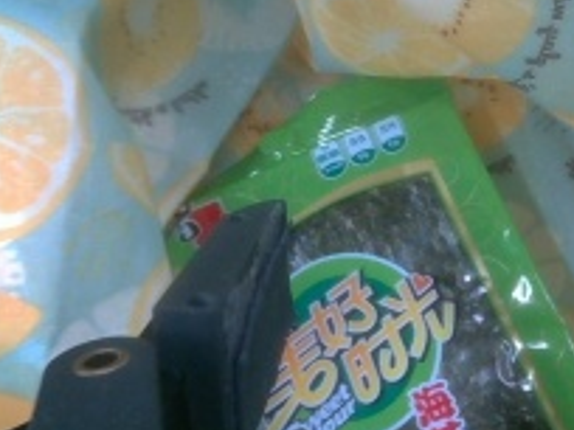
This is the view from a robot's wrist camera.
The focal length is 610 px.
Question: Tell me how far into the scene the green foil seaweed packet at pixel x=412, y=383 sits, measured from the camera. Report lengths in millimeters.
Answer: It's about 154 millimeters away.

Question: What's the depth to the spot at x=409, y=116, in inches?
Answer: Maybe 7.0 inches.

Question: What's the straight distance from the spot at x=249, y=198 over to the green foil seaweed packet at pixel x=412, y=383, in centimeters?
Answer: It's about 7.3 centimeters.

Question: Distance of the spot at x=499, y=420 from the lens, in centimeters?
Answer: Around 14.4 centimeters.

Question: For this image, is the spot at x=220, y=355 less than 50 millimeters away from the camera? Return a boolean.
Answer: false

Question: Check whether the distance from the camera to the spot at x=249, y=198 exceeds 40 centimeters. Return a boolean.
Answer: false

